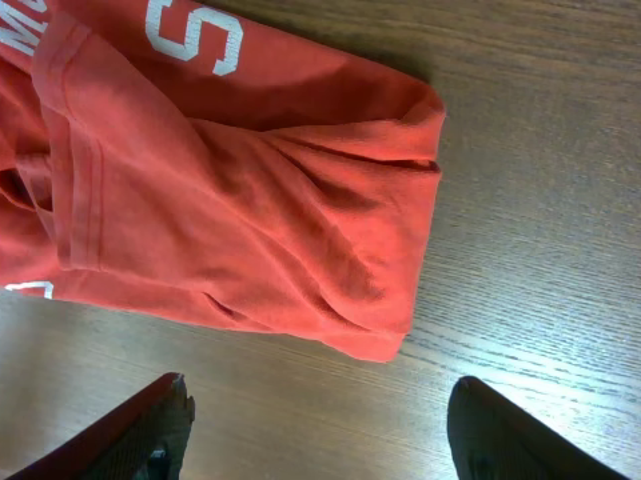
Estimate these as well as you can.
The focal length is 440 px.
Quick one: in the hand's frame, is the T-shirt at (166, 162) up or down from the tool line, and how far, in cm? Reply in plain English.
The up/down offset of the T-shirt at (166, 162) from the tool axis, in the gripper's own frame, is 2.0 cm up.

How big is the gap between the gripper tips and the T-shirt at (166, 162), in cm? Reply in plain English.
Right now, the T-shirt is 14.5 cm from the gripper tips.

